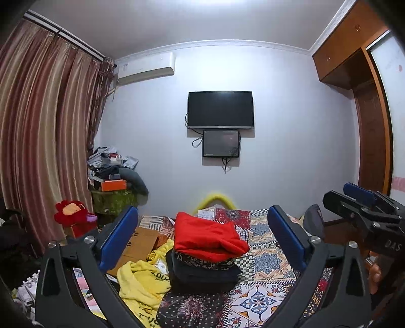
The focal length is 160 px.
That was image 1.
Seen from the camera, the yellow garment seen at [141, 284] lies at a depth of 1.3 ft.
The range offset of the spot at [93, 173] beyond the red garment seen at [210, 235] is 3.6 ft.
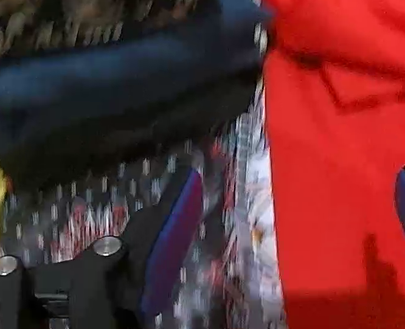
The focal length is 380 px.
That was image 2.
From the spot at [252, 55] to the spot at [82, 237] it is 0.6 ft.
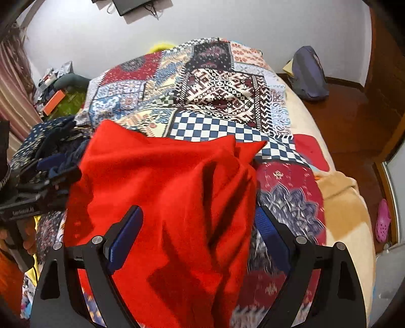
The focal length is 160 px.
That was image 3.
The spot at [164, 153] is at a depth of 0.5 ft.
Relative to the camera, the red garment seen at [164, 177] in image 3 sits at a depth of 0.5 ft.
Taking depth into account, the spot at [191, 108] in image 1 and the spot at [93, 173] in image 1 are 4.6 ft apart.
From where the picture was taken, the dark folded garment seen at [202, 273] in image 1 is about 1.3 ft away.
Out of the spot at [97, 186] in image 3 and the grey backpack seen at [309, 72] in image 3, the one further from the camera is the grey backpack seen at [309, 72] in image 3.
